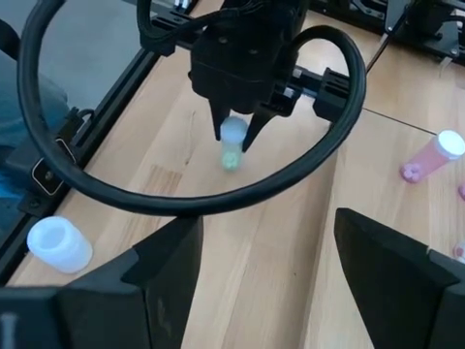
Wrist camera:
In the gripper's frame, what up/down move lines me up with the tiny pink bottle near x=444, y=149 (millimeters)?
23 down
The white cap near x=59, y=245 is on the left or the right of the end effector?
left
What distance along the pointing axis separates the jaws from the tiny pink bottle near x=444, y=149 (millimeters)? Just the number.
176
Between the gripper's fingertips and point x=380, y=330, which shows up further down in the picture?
point x=380, y=330
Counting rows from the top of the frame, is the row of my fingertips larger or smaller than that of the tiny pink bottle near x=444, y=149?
larger
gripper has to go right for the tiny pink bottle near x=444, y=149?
yes
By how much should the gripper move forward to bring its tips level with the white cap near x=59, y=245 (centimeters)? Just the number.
10.1
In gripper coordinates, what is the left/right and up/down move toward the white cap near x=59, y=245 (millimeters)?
145 left, then 75 down
